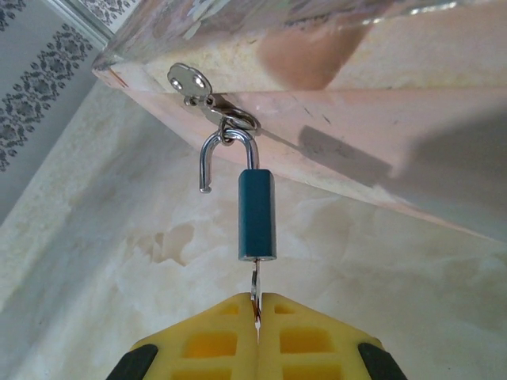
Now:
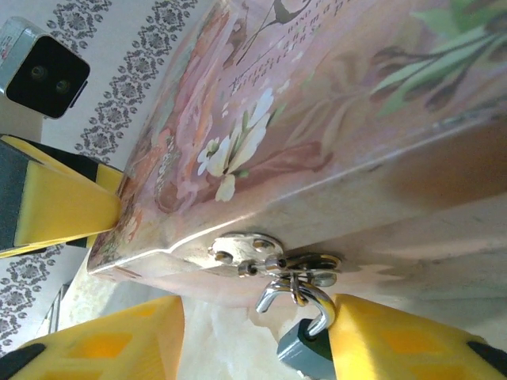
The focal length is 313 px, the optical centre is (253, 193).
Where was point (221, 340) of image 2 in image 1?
[127, 292]
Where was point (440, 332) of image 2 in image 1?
on the gripper
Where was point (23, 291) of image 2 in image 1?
out of view
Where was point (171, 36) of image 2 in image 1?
[59, 83]
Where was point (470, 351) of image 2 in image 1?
on the gripper
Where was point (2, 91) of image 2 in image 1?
out of view
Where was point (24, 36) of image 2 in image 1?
out of view
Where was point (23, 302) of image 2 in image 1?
out of view
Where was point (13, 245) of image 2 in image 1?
out of view
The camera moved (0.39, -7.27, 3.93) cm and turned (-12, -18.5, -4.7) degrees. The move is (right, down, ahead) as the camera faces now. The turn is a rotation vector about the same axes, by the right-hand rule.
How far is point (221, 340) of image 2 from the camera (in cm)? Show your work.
In image 1: (127, 292)
Lens distortion: small
With the camera's turn undone = (127, 292) rotated by (12, 18.5, 4.7) degrees = (233, 213)
Disparity in y = 213 - 340 = -127 px
Pixels from centre = 213 - 193 = 20 px
Depth = (focal length * move down - pixels from centre * move ahead) / disparity = (313 * (-7.27) - 20 * 3.93) / (-127) = (-2275.51 - 78.6) / (-127) = -2354.11 / (-127) = 18.5 cm
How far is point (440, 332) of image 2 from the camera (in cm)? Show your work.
In image 1: it moves with the camera, so can't triangulate
Estimated depth: about 6.8 cm
